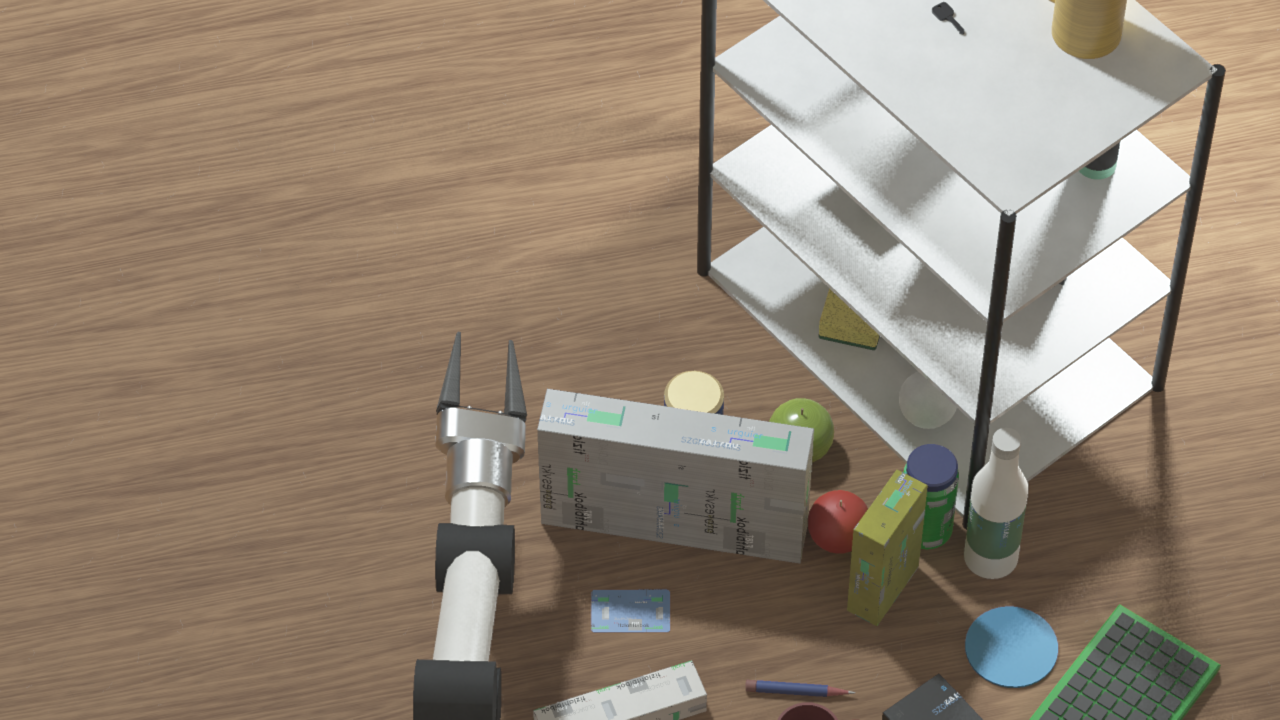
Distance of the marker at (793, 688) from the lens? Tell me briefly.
The depth of the marker at (793, 688) is 13.6 feet.
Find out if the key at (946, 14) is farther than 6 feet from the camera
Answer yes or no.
Yes
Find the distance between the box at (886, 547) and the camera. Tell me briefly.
The box at (886, 547) sits 13.4 feet from the camera.
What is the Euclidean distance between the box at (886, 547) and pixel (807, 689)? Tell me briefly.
The distance separating the box at (886, 547) and pixel (807, 689) is roughly 0.6 feet.
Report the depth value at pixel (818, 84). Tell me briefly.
The estimated depth of pixel (818, 84) from the camera is 13.7 feet.
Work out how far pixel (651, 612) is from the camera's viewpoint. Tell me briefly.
From where the picture was taken, pixel (651, 612) is about 13.9 feet away.
